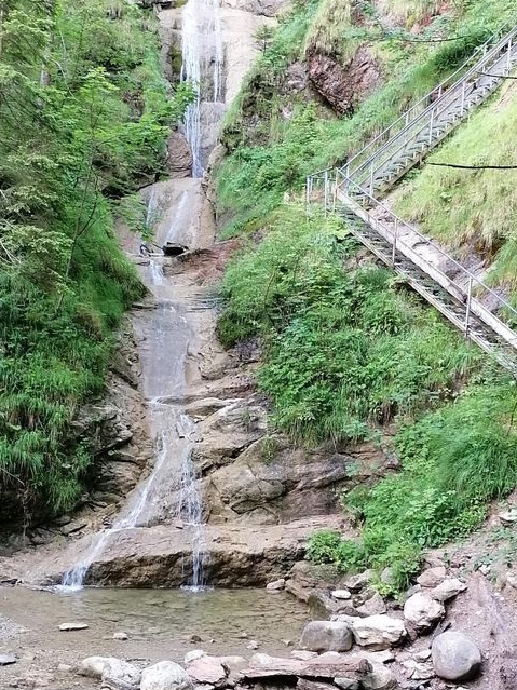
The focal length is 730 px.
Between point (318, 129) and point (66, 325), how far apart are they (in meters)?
10.9

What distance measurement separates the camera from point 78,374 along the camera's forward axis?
12679mm

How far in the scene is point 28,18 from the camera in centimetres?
1157

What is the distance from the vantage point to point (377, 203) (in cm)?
1584

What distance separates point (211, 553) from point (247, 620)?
5.56 feet

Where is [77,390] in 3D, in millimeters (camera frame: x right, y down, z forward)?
(-3113, 796, 12406)

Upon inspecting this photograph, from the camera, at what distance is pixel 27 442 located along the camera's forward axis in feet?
36.5

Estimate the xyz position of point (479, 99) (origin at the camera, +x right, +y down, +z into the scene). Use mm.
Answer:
(4557, -5016, 15950)

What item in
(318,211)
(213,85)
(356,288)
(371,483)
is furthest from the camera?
(213,85)

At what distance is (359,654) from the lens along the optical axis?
289 inches

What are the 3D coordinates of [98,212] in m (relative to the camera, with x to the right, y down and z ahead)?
(-3.57, -2.91, 16.50)

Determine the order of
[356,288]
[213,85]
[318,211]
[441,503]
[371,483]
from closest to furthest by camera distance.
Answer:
[441,503], [371,483], [356,288], [318,211], [213,85]

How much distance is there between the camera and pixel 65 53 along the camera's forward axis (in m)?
15.7

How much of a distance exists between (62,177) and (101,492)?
6.24 meters

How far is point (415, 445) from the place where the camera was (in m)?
11.1

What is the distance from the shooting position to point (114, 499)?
12.1m

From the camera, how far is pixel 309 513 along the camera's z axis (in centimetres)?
1158

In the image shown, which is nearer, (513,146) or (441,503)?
(441,503)

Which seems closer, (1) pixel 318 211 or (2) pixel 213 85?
(1) pixel 318 211

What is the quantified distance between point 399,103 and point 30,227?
1034cm

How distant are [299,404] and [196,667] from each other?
630 centimetres

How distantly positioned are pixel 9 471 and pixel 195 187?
15.7m
